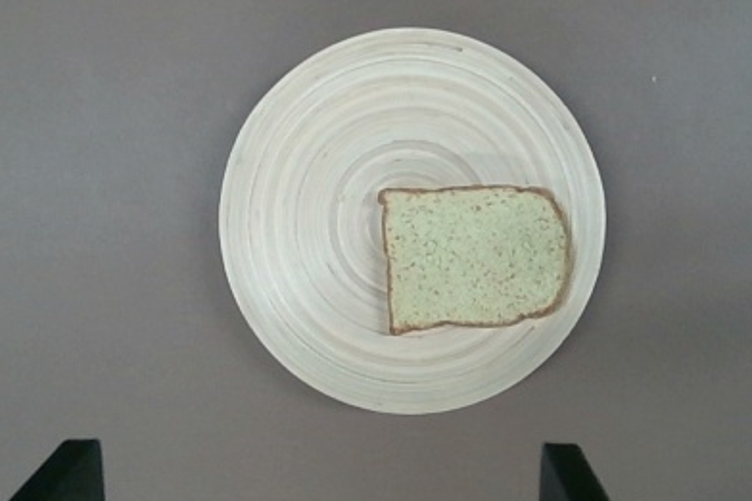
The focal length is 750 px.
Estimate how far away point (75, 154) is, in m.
0.618
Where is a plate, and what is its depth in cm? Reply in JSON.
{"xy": [398, 106], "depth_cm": 60.3}
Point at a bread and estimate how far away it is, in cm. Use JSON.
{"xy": [480, 254], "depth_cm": 58.3}
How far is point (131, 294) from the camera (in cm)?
62.1
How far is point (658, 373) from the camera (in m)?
0.613
